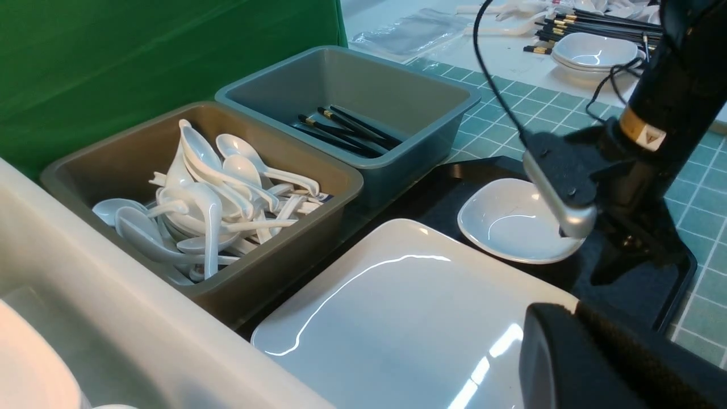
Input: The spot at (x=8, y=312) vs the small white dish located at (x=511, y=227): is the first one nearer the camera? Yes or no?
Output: Yes
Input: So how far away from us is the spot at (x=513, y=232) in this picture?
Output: ~566 millimeters
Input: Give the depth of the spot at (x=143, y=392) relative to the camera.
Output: ~431 millimeters
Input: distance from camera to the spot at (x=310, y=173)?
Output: ~576 millimeters
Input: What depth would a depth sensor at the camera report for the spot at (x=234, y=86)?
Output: ~709 millimeters
